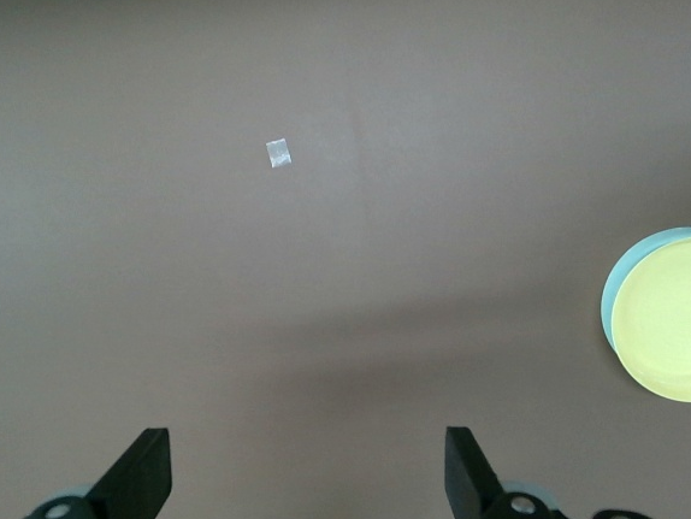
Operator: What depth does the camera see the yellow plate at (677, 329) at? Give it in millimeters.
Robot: The depth is 530 mm.
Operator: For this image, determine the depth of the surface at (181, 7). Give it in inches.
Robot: Roughly 20.9 in.
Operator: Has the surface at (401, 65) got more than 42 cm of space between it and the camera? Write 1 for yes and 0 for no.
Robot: 1
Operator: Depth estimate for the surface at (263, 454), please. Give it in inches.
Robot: Close to 23.1 in.
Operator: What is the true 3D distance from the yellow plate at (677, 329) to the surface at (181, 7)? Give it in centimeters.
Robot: Just about 67.4 cm.
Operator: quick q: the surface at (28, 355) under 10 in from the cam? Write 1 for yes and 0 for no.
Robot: 0
